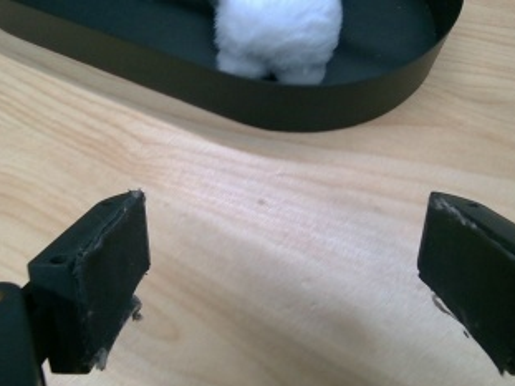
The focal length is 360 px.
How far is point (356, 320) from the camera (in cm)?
12.8
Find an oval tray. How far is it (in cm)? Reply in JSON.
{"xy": [166, 62], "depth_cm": 16.0}
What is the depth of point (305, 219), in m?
0.147
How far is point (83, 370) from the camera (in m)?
0.070
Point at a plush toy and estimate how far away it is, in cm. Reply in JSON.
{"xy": [277, 35], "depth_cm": 14.8}
